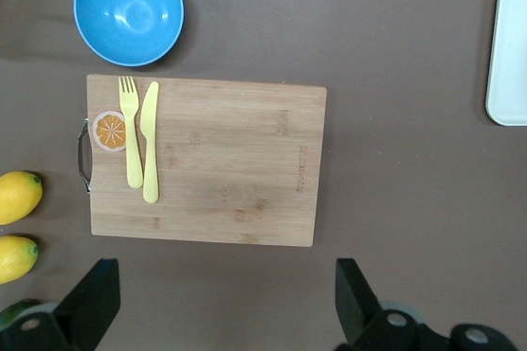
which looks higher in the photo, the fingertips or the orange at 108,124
The orange at 108,124
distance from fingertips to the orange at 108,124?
About 39.6 cm
